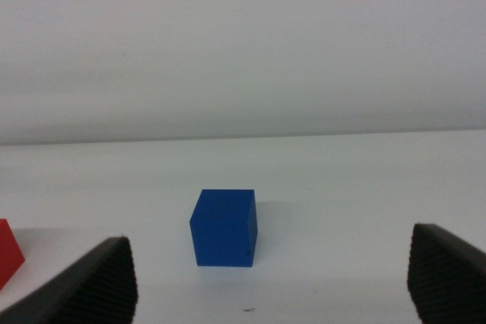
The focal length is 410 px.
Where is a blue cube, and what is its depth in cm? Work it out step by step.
Location: (223, 220)
Edges: (222, 265), (224, 189)
Apparent size = √((224 - 222)² + (265 - 189)²) = 76 px
Real size ≈ 6.8 cm
Distance = focal length × real size / apparent size = 410 × 6.8 / 76 = 36.7 cm
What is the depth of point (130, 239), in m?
0.40
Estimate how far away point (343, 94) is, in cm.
62.6
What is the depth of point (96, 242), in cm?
40.3
